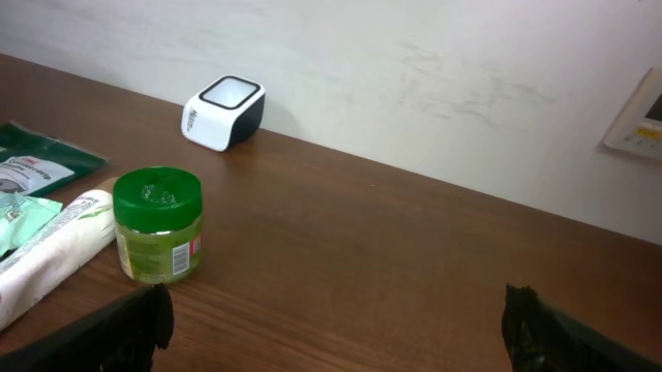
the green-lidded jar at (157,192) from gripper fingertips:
220mm
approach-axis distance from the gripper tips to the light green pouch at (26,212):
162mm
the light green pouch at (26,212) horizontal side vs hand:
Left
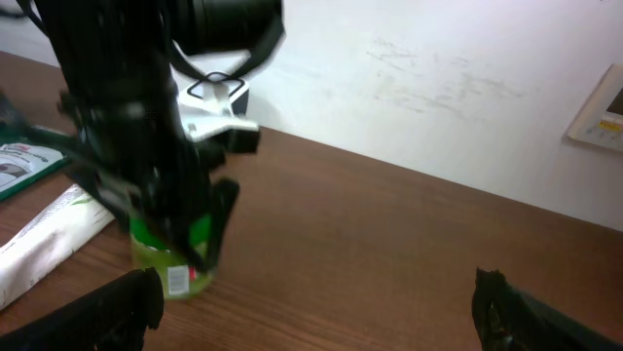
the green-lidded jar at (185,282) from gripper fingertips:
189mm
